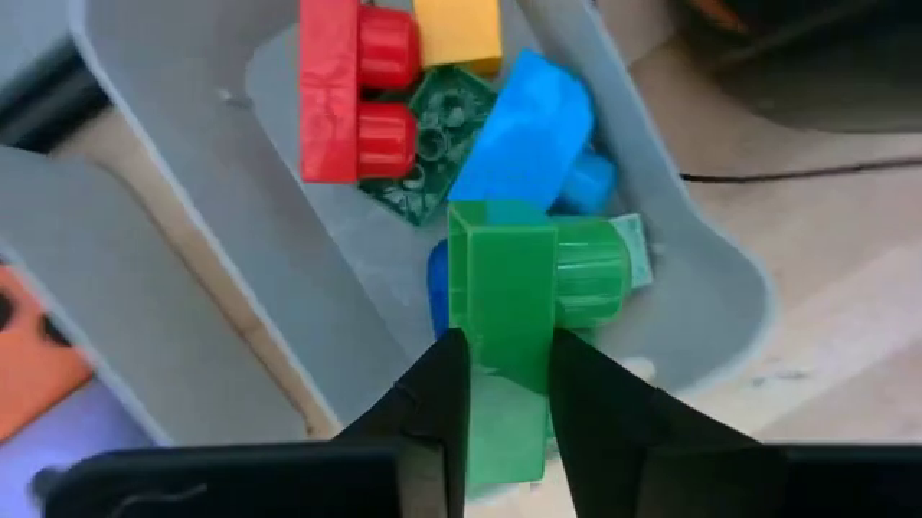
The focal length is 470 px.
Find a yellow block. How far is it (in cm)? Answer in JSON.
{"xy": [458, 22], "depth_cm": 17.2}
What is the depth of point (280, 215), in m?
0.180
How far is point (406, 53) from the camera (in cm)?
15.8
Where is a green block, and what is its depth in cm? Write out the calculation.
Pixel: (453, 100)
Edge pixels: (390, 209), (471, 75)
Size in the image = √((471 - 390)² + (209 - 75)²) = 157 px
True size ≈ 6.1 cm
Distance = focal length · true size / size in the image = 470 · 6.1 / 157 = 18.3 cm
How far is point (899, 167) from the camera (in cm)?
21.4
